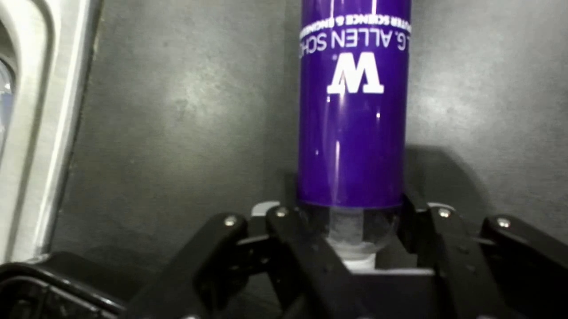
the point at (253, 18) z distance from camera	7 inches
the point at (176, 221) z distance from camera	7 inches
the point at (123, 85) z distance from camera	7 inches
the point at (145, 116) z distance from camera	7 inches
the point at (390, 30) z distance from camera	5 inches
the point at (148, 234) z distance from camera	8 inches
